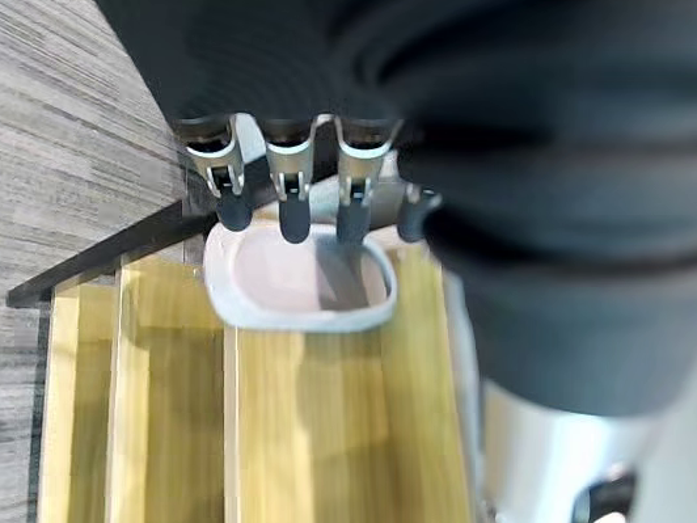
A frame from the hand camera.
Please verify whether the lens is less than 20cm from point x=489, y=361.
(A) Yes
(B) No
A
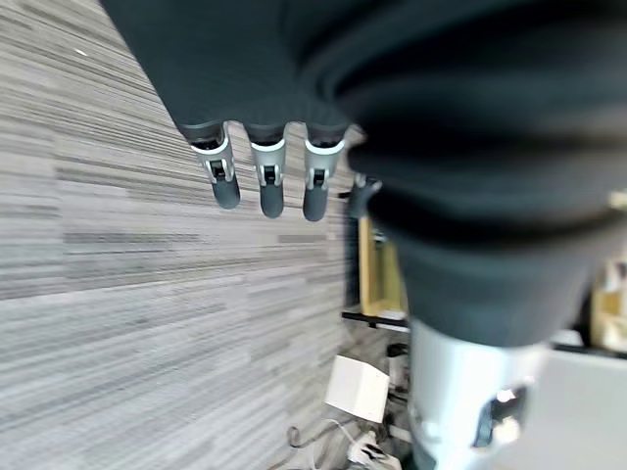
Please verify whether the lens is less than 76cm from point x=361, y=298.
(A) No
(B) Yes
A
